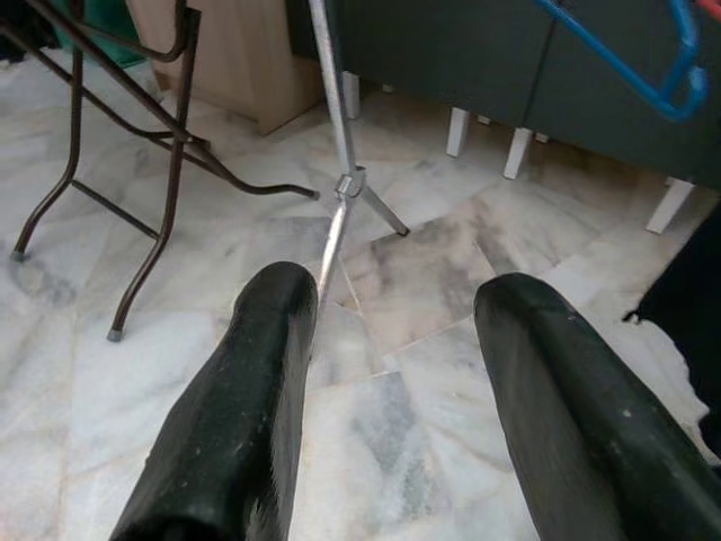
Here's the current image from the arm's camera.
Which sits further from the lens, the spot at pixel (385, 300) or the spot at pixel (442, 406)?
spot at pixel (385, 300)

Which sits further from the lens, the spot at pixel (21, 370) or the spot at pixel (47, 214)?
spot at pixel (47, 214)

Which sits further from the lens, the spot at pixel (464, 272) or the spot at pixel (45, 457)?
spot at pixel (464, 272)

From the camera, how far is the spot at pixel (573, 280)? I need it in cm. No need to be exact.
105

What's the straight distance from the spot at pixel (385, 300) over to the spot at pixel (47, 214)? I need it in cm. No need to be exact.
93

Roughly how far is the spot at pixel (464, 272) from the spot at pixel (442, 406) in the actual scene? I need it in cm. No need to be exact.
34

